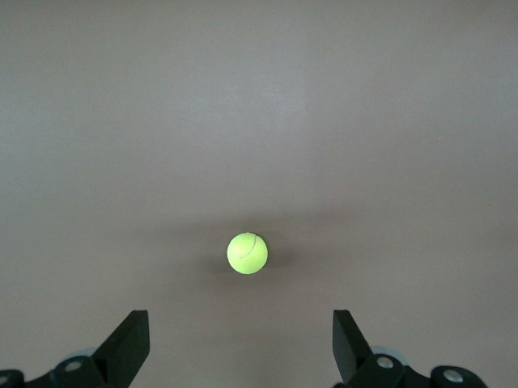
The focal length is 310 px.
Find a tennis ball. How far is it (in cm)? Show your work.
Pixel: (247, 252)
Endpoints: (227, 253), (267, 253)
Size in the image = 267 - 227 = 40 px
Actual size ≈ 6.7 cm
Distance = focal length × actual size / size in the image = 310 × 6.7 / 40 = 51.9 cm
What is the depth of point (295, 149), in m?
0.543
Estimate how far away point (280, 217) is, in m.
0.562
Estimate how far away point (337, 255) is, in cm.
57.4
